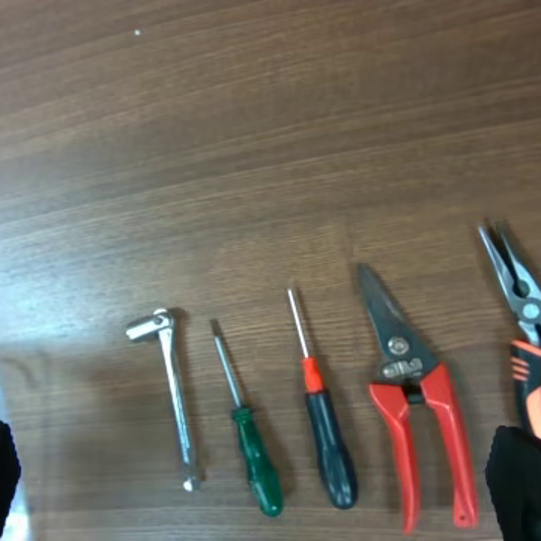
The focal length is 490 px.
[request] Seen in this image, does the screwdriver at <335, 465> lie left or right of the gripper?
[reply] Right
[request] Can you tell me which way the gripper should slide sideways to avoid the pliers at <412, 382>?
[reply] Left
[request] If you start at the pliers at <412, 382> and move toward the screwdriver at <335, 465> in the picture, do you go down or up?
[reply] Down
